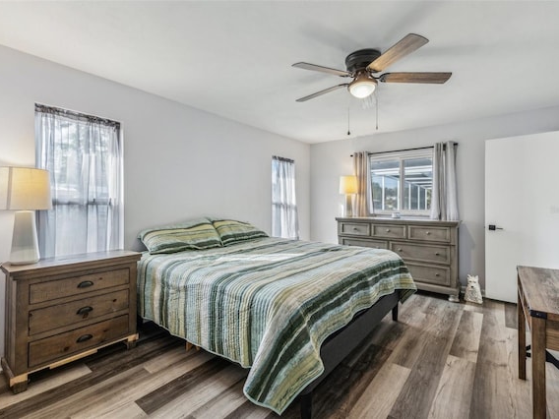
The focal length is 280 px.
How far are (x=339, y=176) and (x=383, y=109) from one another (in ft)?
6.24

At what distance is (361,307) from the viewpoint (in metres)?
2.13

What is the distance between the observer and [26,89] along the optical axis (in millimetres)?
2215

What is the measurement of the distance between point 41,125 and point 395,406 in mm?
3418

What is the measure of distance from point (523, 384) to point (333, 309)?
147cm

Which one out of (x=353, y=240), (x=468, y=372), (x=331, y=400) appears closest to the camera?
(x=331, y=400)

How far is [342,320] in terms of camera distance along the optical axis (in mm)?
1883

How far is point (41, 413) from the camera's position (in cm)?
159

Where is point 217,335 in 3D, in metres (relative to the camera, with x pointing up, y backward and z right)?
(-0.87, -1.88, -0.42)

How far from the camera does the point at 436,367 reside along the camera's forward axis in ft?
7.11

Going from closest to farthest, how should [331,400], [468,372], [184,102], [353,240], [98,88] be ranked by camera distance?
[331,400]
[468,372]
[98,88]
[184,102]
[353,240]

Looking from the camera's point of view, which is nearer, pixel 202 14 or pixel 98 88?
pixel 202 14

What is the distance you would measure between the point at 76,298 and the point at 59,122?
5.10 ft

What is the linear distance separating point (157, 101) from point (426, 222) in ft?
12.4

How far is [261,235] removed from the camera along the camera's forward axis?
390 centimetres

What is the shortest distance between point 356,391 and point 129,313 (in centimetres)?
191

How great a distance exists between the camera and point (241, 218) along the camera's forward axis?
423cm

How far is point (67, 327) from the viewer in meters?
1.99

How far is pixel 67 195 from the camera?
2.43m

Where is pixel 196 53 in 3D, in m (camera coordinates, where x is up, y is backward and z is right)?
(1.28, -2.24, -0.68)

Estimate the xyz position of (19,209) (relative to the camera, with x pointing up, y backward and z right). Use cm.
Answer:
(0, -188, -183)

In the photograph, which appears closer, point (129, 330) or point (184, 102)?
point (129, 330)

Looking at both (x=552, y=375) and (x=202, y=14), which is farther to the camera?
(x=552, y=375)
